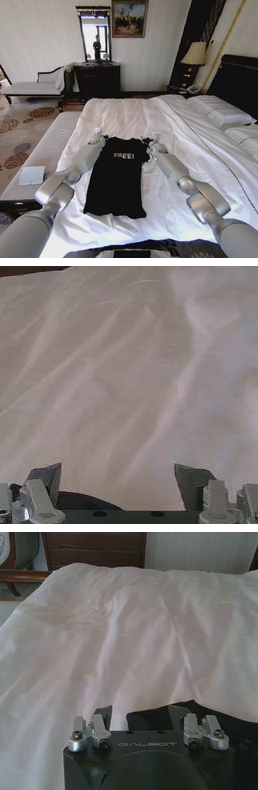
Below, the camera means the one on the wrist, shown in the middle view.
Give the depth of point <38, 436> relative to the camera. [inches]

16.9 in

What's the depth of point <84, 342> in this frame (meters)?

0.635 m

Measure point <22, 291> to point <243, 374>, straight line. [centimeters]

71.0 cm

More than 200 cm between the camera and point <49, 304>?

no

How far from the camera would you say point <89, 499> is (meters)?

0.300 m

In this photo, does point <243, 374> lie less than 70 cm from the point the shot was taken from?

yes

